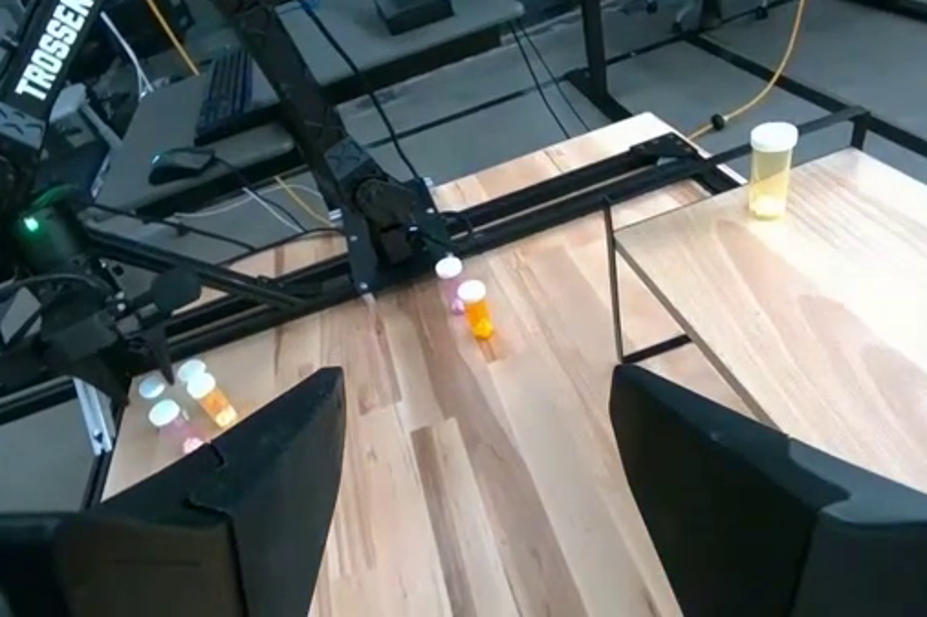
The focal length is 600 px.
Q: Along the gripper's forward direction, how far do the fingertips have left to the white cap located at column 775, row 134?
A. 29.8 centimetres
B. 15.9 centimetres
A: A. 29.8 centimetres
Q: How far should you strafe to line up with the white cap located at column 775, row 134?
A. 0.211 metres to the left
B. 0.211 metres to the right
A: B. 0.211 metres to the right
